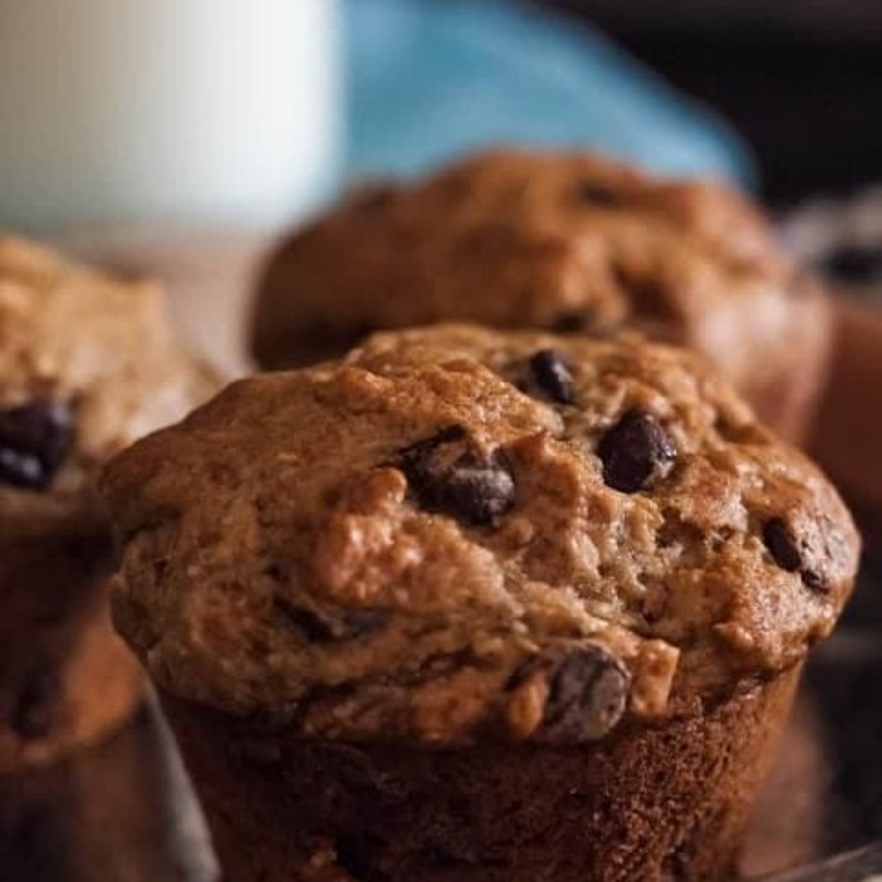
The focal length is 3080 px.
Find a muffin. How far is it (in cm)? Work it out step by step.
Location: (555, 272)
Endpoints: (280, 250), (825, 300)
Span in the image = √((825 - 280)² + (300 - 250)²) = 547 px
Real span ≈ 7.2 cm
Depth = focal length · real span / span in the image = 3080 · 7.2 / 547 = 40.5 cm
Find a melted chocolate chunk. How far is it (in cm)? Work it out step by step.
Location: (458, 478)
Endpoints: (403, 451), (513, 504)
Span in the image = √((513 - 403)² + (504 - 451)²) = 122 px
Real span ≈ 1.2 cm
Depth = focal length · real span / span in the image = 3080 · 1.2 / 122 = 30.3 cm
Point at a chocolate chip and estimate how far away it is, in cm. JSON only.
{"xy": [581, 693], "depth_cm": 28.5}
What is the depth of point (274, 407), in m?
0.311
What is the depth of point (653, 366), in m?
0.325
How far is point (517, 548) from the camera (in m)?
0.295
